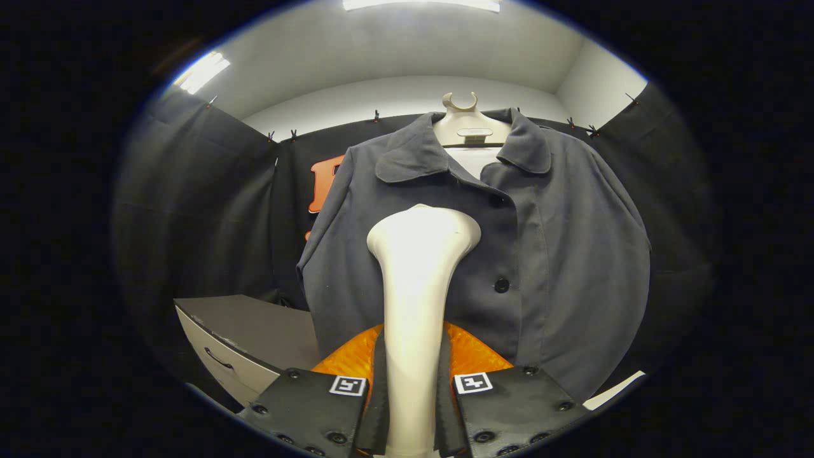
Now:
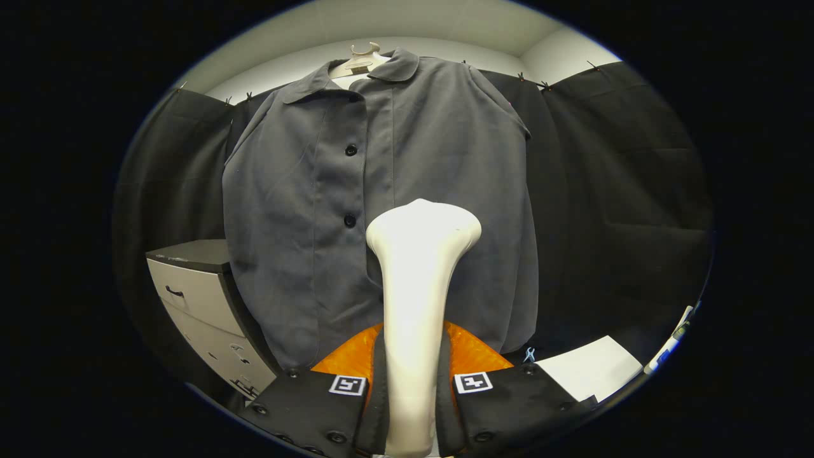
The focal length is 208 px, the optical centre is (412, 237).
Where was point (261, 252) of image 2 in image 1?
hidden
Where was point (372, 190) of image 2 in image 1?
[527, 332]
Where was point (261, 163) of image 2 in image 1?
[361, 277]
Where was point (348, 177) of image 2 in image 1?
[503, 321]
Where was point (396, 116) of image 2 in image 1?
[548, 236]
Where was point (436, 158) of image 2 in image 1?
[584, 291]
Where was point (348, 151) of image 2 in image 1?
[501, 285]
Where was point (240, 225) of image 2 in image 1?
hidden
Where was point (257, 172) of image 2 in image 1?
[356, 289]
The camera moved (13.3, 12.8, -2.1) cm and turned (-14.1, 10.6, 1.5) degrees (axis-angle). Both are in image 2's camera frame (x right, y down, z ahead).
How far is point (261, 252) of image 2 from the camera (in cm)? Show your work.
In image 1: hidden, so can't triangulate
Depth by eye: about 23.8 cm
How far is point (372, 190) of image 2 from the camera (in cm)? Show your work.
In image 1: (527, 332)
Lens distortion: too large to triangulate
Depth by eye: about 23.6 cm
